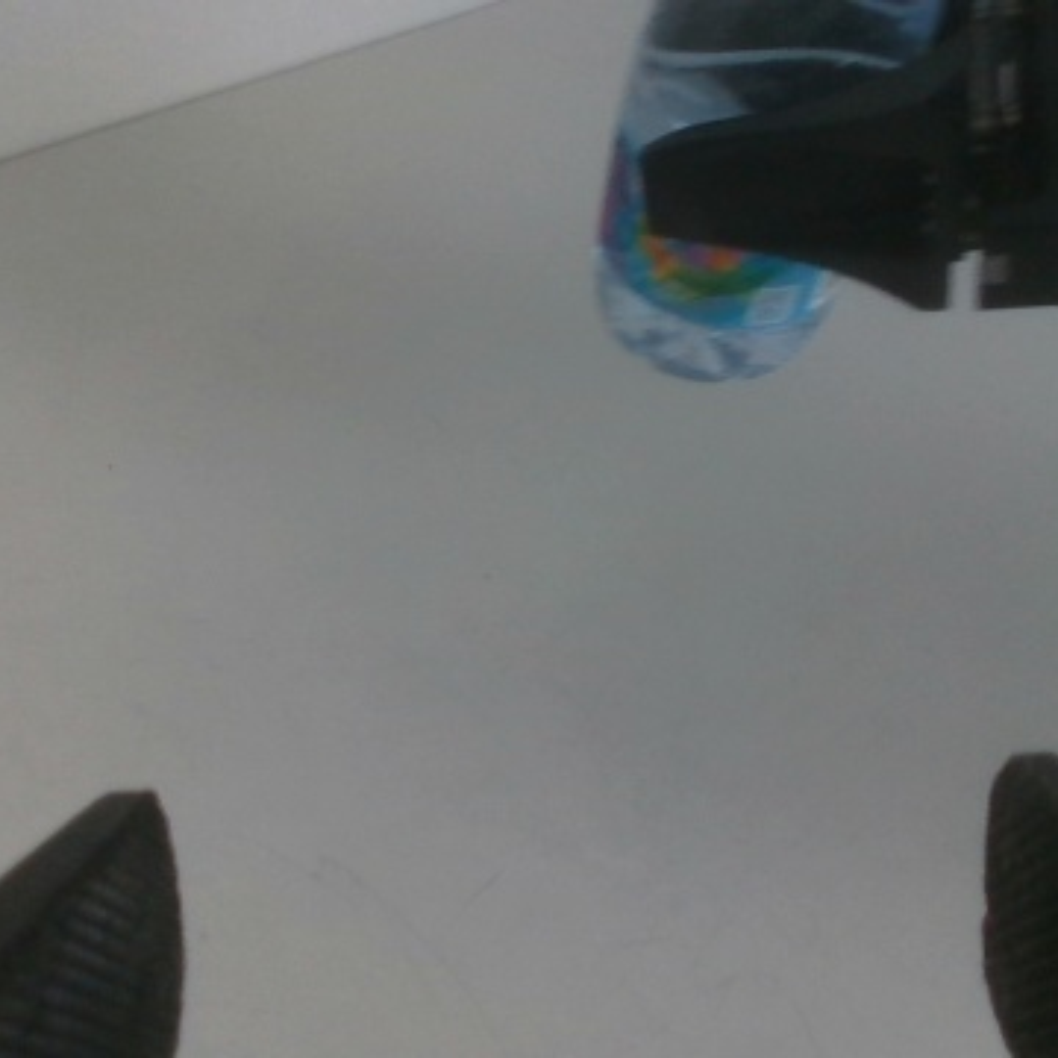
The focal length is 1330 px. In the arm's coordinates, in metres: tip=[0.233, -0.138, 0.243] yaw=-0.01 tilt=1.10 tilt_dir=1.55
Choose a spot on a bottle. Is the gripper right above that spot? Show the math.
Bottle: pixel (712, 310)
Spot straight below the gripper: below the picture
Offset right in the picture ~ 0.033 m
Offset up in the picture ~ 0.179 m
Picture right, in the arm's axes = (cos(yaw), sin(yaw)) = (cos(-0.01), sin(-0.01)) = (1.000, -0.010)
Picture up, in the arm's axes = (-sin(yaw), cos(yaw)) = (0.010, 1.000)
Move = offset right * picture right + offset up * picture up = 0.033 * (1.000, -0.010) + 0.179 * (0.010, 1.000) = (0.035, 0.179) m
Target = tip + move = (0.233, -0.138) + (0.035, 0.179) = (0.268, 0.041) m
Length of the move = sqrt(0.035**2 + 0.179**2) = 0.182 m
Lined up (within 0.02 m)? 0.182 >= 0.02, so no
